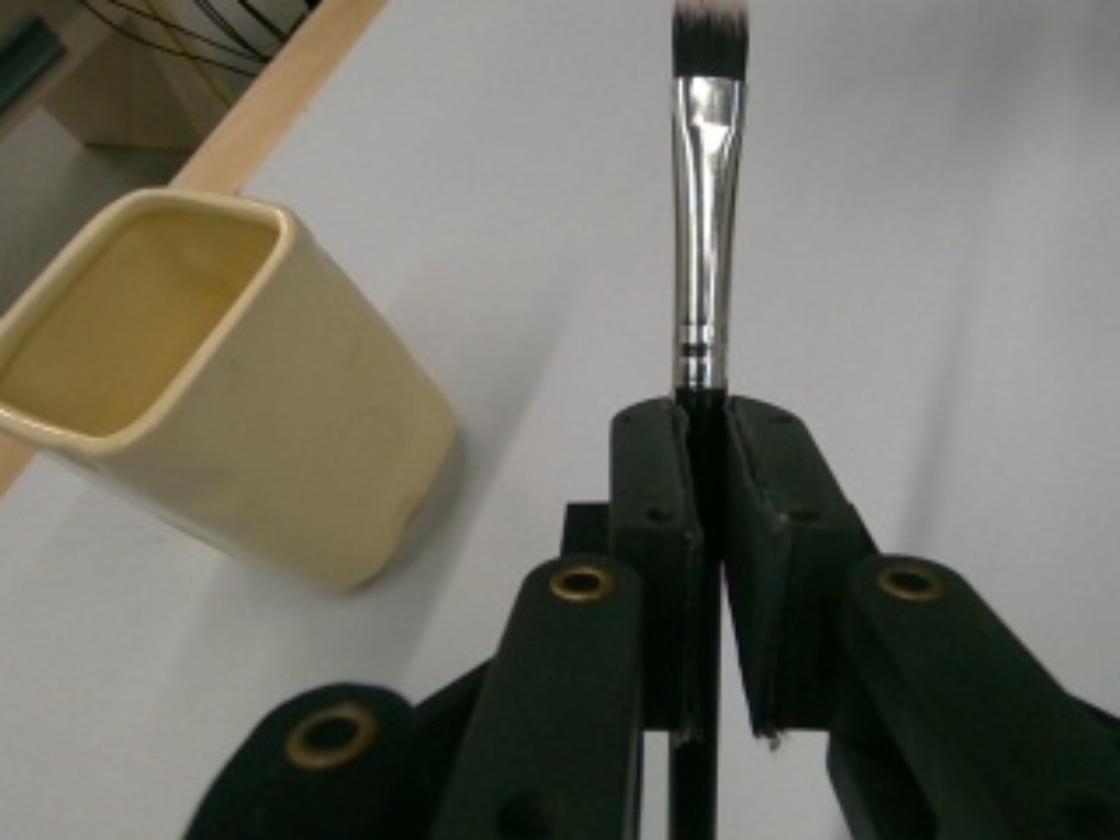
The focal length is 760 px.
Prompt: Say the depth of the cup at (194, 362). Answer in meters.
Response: 0.180 meters from the camera.

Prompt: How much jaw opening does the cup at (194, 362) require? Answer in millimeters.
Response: I'd estimate 81 millimeters.

